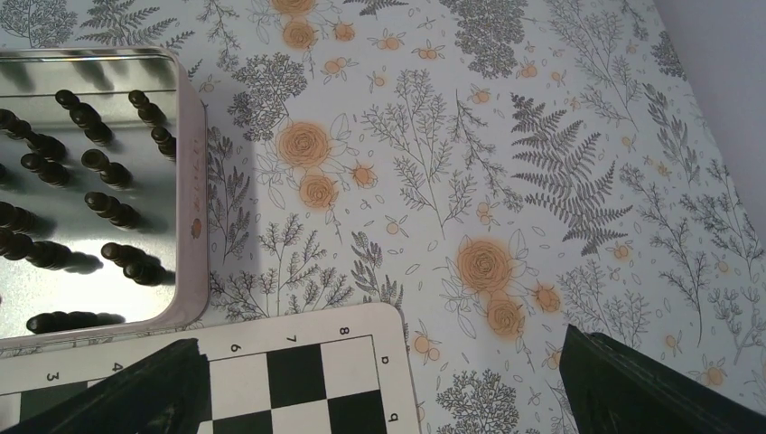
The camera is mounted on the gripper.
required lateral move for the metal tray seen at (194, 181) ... left
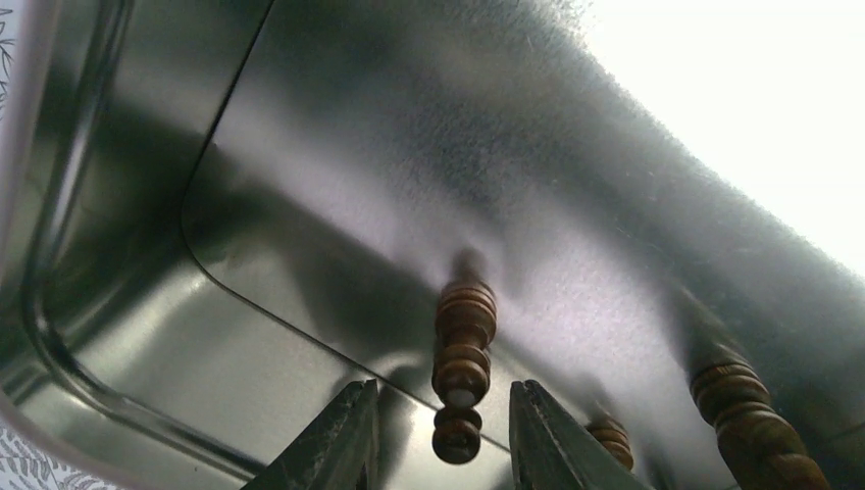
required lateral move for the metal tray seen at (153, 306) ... left
